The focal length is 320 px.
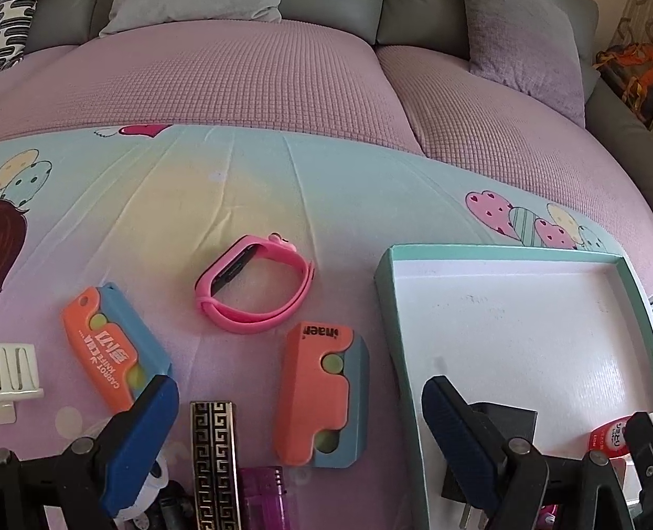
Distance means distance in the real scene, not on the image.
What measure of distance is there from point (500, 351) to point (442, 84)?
48.3 cm

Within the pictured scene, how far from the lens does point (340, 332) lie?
15.5 centimetres

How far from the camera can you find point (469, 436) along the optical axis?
72 mm

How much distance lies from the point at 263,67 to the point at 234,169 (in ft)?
0.76

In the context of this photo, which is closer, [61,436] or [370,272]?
[61,436]

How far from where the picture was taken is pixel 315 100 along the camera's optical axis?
0.34 metres

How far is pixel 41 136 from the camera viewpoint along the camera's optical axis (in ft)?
0.77

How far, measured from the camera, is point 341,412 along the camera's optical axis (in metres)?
0.13

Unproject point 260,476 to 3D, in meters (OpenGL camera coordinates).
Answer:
(-0.028, -0.094, -0.119)

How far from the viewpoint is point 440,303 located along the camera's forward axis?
193 mm

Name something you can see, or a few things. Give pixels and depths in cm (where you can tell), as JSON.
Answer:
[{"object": "pink-covered sofa", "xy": [247, 77], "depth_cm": 34.2}, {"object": "patterned gold lighter", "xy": [216, 481], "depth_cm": 11.1}, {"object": "black charger", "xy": [510, 429], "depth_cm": 12.4}, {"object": "teal-rimmed white tray", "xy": [386, 287], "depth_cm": 17.1}, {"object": "pink watch band", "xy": [255, 292]}]

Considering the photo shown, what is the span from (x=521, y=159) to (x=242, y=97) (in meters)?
0.37

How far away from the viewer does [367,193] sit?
0.792 ft

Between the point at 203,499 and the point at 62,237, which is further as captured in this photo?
the point at 62,237

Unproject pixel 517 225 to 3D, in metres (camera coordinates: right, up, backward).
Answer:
(0.178, 0.040, -0.261)

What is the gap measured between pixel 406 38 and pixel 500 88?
283 millimetres

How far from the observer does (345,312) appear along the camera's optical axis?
182mm
